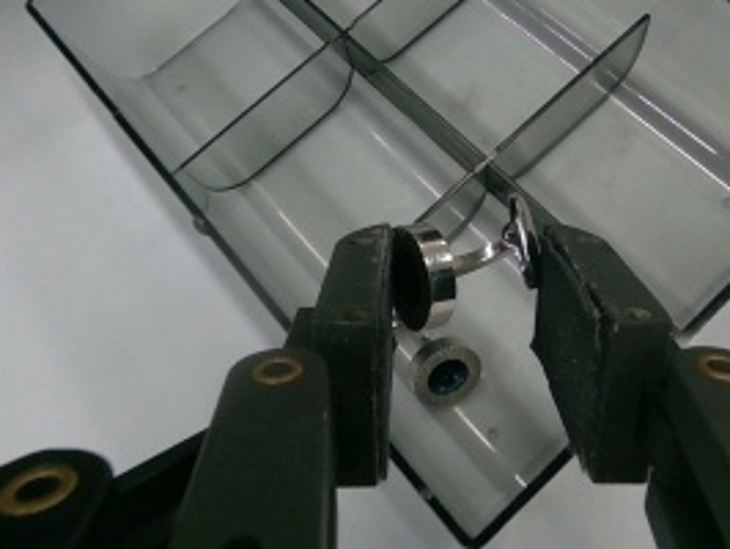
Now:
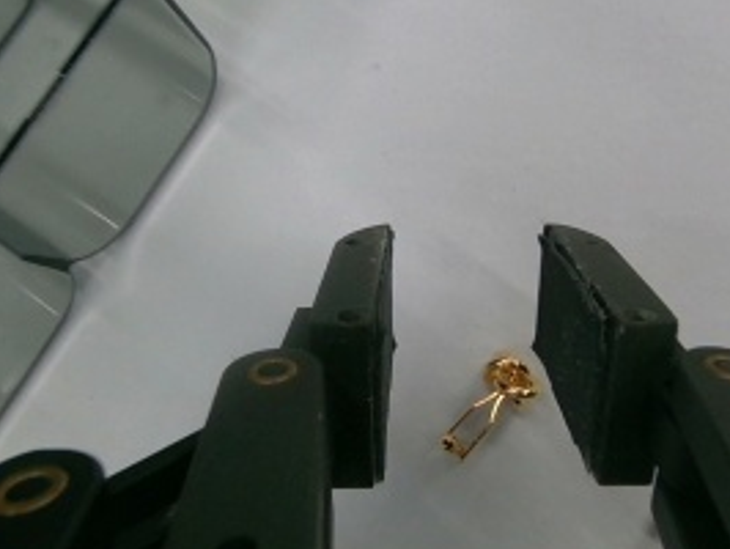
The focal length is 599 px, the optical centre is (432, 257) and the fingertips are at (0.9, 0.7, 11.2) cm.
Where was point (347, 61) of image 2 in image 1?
out of view
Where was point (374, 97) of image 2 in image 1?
out of view
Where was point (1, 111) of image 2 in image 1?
[566, 180]
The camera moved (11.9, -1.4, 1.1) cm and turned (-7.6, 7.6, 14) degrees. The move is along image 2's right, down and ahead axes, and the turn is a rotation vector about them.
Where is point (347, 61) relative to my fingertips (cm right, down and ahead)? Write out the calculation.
In image 1: out of view, so can't triangulate
Depth by eye ≈ 15.2 cm
Right of the camera = (x - centre x) × depth / focal length = (347 - 432) × 15.2 / 599 = -2.2 cm
Down from the camera = (y - centre y) × depth / focal length = (61 - 257) × 15.2 / 599 = -5.0 cm
Offset = (right, down, depth) - fingertips = (-2.2, -5.0, 15.2) - (0.9, 0.7, 11.2) = (-3.1, -5.7, 4.0) cm
Between the fingers? no
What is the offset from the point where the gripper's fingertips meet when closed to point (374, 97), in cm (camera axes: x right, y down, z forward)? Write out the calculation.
In image 1: out of view, so can't triangulate
Depth by eye ≈ 15.0 cm
Right of the camera = (x - centre x) × depth / focal length = (374 - 432) × 15.0 / 599 = -1.5 cm
Down from the camera = (y - centre y) × depth / focal length = (97 - 257) × 15.0 / 599 = -4.0 cm
Offset = (right, down, depth) - fingertips = (-1.5, -4.0, 15.0) - (0.9, 0.7, 11.2) = (-2.4, -4.7, 3.8) cm
Between the fingers? no
